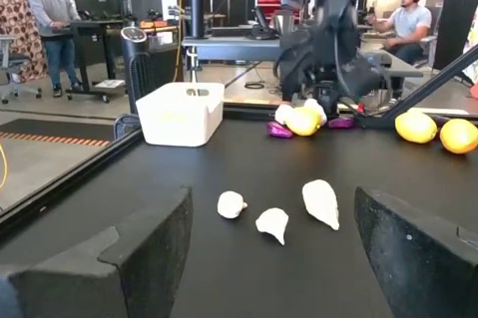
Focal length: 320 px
* **the whitish garlic bulb at 231,204 or the round yellow lemon at 459,136 in front:** whitish garlic bulb
* **true width of the whitish garlic bulb at 231,204 (inches):** 1.3
* **straight-line distance the whitish garlic bulb at 231,204 to the round yellow lemon at 459,136 (inches):** 17.1
